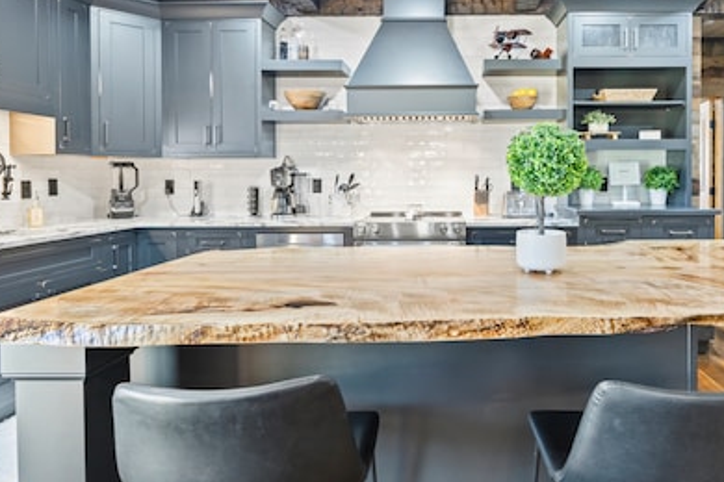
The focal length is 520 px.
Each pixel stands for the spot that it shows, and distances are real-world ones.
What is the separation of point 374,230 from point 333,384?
8.94 ft

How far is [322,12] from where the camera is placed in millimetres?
4185

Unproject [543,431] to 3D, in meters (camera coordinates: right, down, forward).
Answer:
(0.47, 0.48, 1.33)

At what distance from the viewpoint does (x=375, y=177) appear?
443 cm

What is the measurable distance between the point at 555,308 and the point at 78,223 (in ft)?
12.6

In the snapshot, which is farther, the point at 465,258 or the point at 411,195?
the point at 411,195

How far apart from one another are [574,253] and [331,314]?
1.12m

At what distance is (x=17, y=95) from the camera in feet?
11.1

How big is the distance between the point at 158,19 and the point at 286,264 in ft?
10.4

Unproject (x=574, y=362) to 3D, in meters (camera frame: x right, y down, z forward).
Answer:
(0.64, 0.36, 1.51)

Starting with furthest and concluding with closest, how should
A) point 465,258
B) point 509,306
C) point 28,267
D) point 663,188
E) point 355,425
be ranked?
1. point 663,188
2. point 28,267
3. point 465,258
4. point 355,425
5. point 509,306

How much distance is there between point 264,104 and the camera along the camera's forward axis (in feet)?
13.8

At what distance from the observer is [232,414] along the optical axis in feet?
3.37

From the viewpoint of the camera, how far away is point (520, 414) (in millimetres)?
1570

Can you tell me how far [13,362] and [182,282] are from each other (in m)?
0.39

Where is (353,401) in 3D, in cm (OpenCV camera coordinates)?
(-1, 47, 164)

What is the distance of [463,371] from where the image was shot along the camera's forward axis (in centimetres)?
157

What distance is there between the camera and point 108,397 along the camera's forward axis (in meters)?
1.43

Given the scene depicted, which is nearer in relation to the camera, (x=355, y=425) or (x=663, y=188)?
(x=355, y=425)

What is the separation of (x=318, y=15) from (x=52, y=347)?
3638 mm

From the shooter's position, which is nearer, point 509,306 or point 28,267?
point 509,306

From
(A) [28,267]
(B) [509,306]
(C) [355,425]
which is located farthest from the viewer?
(A) [28,267]

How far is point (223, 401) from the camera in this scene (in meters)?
1.02
